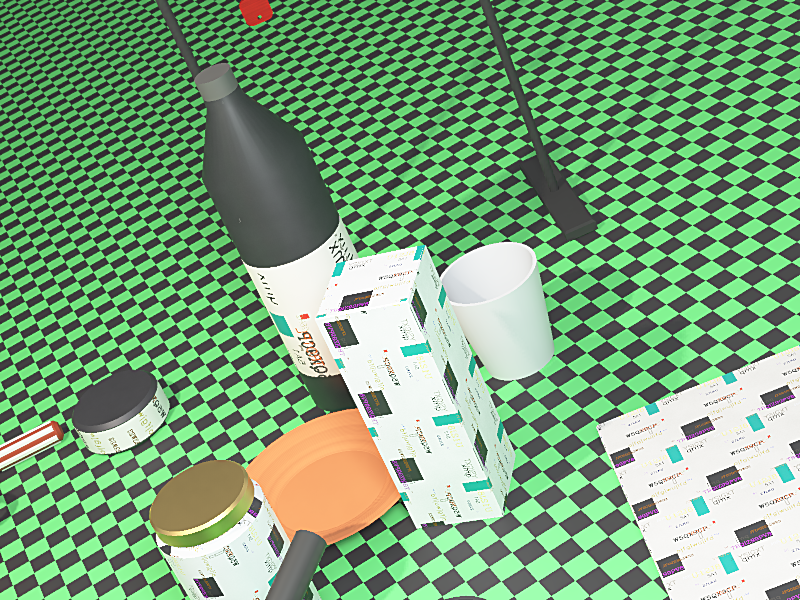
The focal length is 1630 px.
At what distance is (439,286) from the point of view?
3.809 feet

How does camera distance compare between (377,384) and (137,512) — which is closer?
(377,384)

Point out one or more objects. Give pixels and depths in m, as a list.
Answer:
- plate (325, 477): 1.313 m
- jar (220, 533): 1.089 m

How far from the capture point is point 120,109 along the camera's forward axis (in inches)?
83.81

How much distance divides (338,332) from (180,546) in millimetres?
180

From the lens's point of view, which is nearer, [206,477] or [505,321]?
[206,477]

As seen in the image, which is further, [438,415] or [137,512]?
[137,512]

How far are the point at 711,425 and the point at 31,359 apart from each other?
30.45 inches

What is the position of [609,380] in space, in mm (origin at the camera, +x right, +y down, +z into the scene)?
(166, 64, 1287)

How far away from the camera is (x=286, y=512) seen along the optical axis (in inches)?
50.94

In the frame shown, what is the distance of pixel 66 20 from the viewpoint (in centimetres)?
250.7

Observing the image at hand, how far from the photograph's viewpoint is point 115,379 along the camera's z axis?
1497mm

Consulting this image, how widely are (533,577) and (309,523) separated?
21.3 cm

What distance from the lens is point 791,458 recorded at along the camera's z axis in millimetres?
1120

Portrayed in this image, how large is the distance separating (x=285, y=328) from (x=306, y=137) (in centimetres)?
54.6

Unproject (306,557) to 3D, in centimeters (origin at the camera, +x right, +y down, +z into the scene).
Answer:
(-5.9, 16.1, 102.1)

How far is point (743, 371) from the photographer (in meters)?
1.214

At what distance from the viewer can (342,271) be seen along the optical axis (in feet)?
3.806
